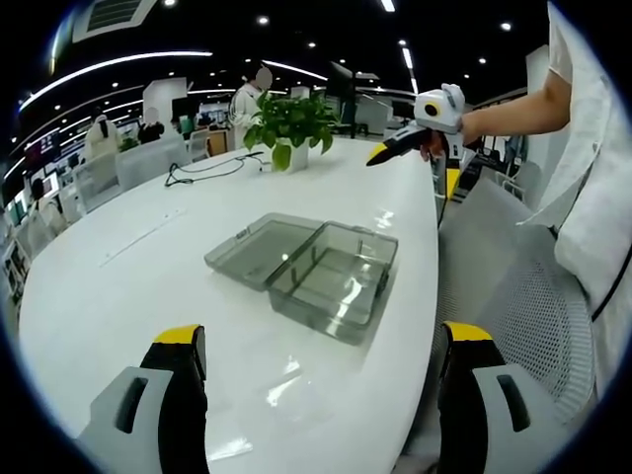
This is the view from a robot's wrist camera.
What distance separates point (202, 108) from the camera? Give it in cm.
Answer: 393.0cm
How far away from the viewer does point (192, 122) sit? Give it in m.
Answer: 2.784m
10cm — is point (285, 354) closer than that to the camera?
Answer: No
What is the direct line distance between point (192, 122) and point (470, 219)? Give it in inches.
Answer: 160.6in
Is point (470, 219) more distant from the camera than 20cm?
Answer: Yes
